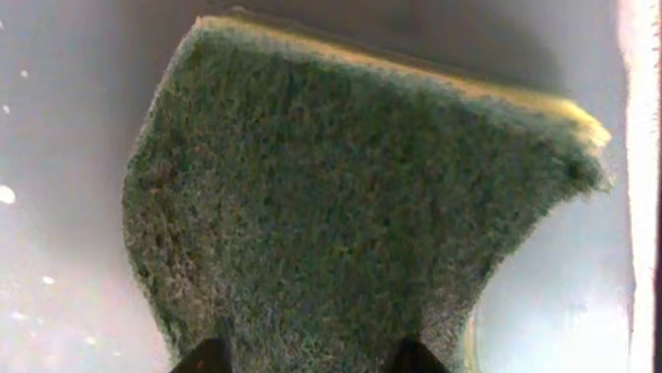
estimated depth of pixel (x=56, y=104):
106 mm
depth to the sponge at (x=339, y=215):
84 mm
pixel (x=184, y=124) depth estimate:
86 mm
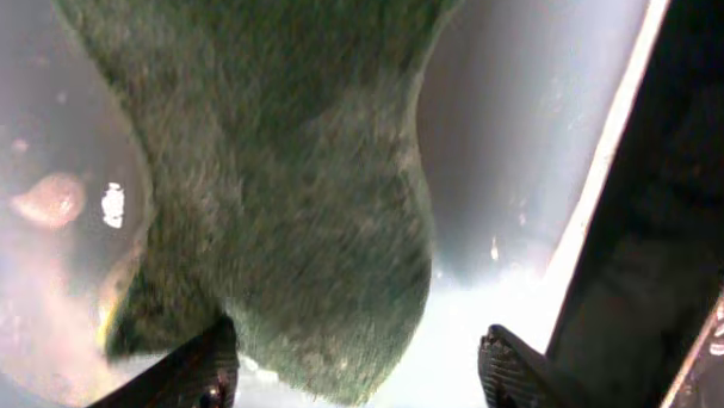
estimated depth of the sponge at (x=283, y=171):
78 mm
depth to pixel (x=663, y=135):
90 mm
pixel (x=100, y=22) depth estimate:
67 mm
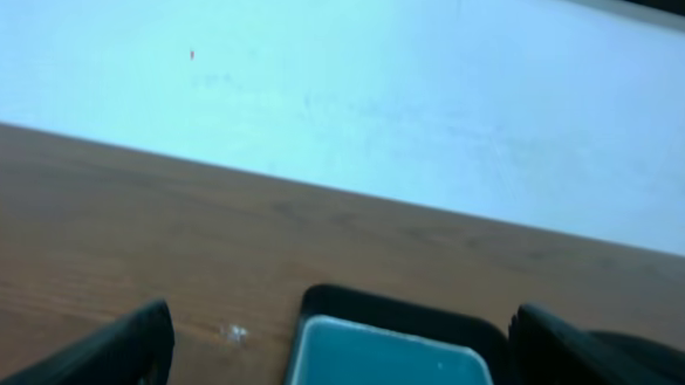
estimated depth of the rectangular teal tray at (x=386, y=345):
339 mm
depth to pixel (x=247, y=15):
510 mm
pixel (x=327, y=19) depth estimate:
516 mm
